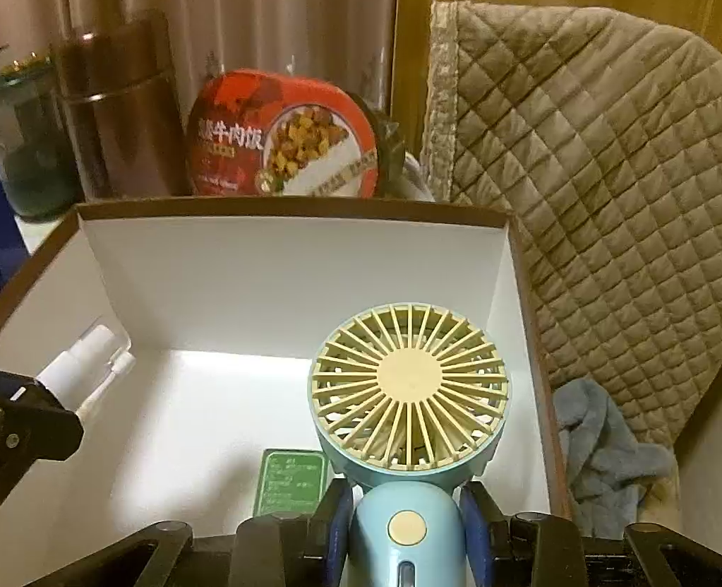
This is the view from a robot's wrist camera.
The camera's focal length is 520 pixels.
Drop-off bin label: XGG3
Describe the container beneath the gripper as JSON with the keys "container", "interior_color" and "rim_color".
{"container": "open box", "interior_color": "white", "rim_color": "brown"}
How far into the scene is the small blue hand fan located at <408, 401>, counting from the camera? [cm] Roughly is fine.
Approx. 14 centimetres.
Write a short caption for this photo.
A gripper holds a small handheld fan over an open white-lined box.
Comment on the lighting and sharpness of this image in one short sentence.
The indoor lighting is warm and somewhat dim, and the image looks slightly soft and grainy.
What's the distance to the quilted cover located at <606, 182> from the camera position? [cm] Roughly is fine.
Approx. 46 centimetres.
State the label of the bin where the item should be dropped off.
Bin XGG3
